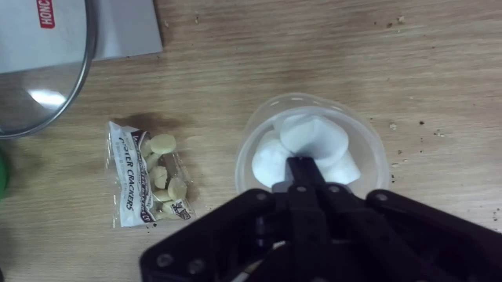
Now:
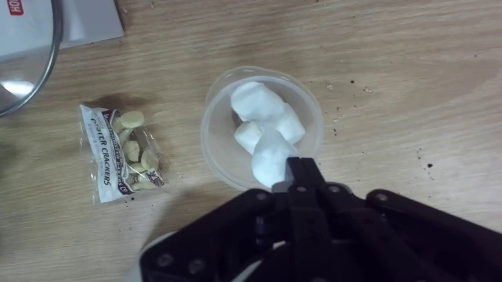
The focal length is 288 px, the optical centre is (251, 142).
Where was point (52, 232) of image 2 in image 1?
[69, 248]
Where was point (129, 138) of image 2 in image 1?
[157, 163]
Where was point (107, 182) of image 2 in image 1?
[130, 207]
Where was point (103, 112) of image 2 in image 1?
[132, 134]
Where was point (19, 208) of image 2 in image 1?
[39, 220]
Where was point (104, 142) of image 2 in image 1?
[130, 164]
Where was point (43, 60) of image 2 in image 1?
[75, 72]
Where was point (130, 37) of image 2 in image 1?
[169, 53]
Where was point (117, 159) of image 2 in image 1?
[143, 185]
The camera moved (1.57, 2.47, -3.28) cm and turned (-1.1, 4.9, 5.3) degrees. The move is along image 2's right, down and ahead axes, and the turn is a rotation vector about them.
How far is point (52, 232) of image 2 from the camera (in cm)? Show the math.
In image 1: (69, 248)
Lens distortion: small
Corrected for the turn = (69, 248) rotated by (1.1, -4.9, -5.3) degrees = (45, 266)
Parallax in y = 266 − 232 = 34 px
Pixels from centre = 266 − 142 = 124 px
Depth = (focal length × move down − pixels from centre × move ahead) ÷ parallax = (288 × 2.47 − 124 × (-3.28)) ÷ 34 = (711.36 − (-406.72)) ÷ 34 = 1118.08 ÷ 34 = 32.9 cm
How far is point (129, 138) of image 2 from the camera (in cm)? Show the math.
In image 1: (157, 163)
Lens distortion: small
Corrected for the turn = (157, 163) rotated by (1.1, -4.9, -5.3) degrees = (131, 168)
Parallax in y = 168 − 138 = 30 px
Pixels from centre = 168 − 142 = 26 px
Depth = (focal length × move down − pixels from centre × move ahead) ÷ parallax = (288 × 2.47 − 26 × (-3.28)) ÷ 30 = (711.36 − (-85.28)) ÷ 30 = 796.64 ÷ 30 = 26.6 cm
